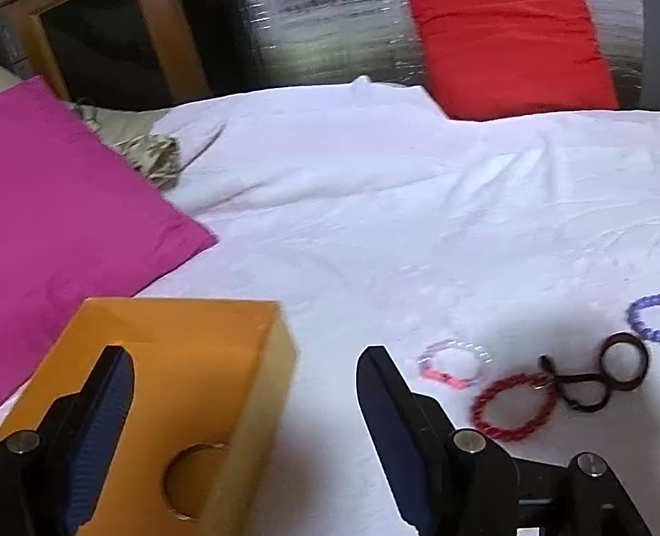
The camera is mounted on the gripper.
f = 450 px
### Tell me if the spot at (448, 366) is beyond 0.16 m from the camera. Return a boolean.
true

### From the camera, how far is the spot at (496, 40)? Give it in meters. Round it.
roughly 0.74 m

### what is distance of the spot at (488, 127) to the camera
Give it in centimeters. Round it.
roughly 63 cm

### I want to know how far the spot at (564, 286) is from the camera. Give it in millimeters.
roughly 369 mm

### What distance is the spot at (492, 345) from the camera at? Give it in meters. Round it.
roughly 0.34 m

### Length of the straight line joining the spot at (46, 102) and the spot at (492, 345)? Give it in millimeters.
roughly 604 mm

